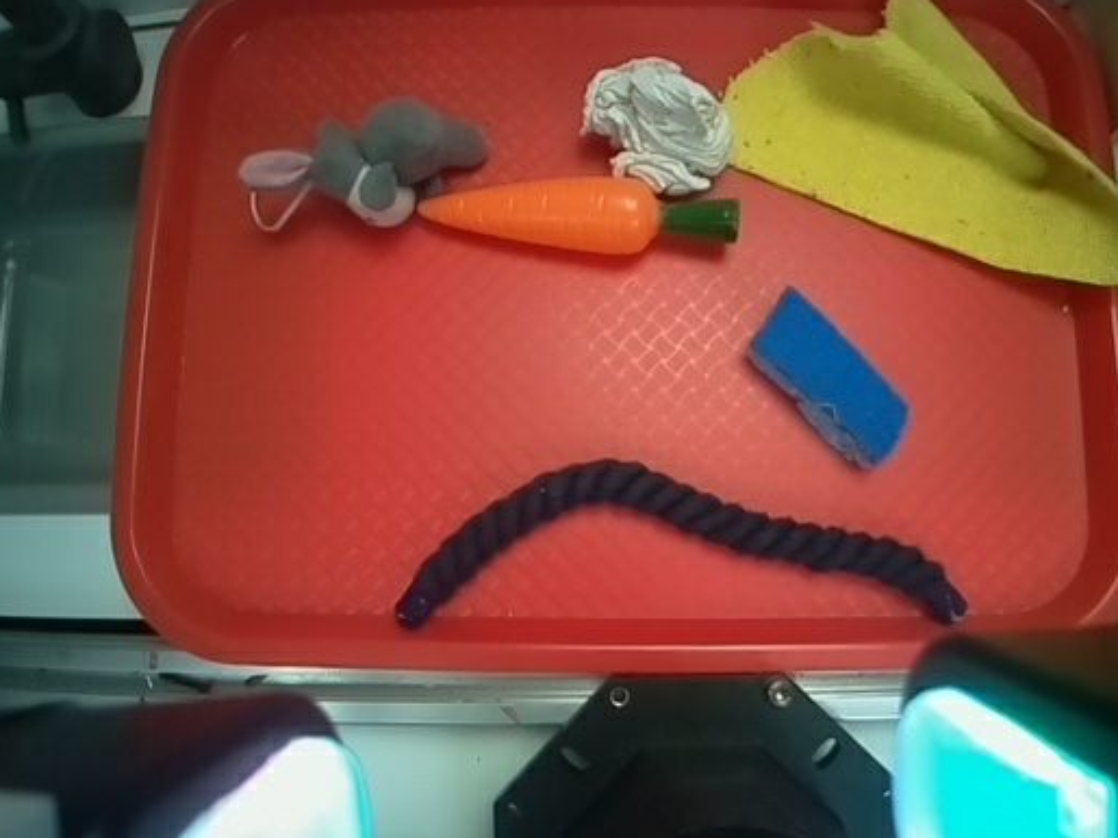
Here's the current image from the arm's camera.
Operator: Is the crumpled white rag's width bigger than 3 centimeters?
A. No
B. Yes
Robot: B
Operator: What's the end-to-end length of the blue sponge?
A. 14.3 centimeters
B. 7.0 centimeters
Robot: B
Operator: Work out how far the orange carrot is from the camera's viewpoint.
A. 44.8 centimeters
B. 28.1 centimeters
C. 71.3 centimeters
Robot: B
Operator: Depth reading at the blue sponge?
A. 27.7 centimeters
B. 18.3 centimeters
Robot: A
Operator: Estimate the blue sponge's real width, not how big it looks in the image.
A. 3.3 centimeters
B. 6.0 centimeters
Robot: A
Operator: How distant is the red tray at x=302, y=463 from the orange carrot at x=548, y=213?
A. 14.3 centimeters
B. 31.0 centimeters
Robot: A
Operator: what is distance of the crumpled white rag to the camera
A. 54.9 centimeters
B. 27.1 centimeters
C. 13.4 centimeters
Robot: B
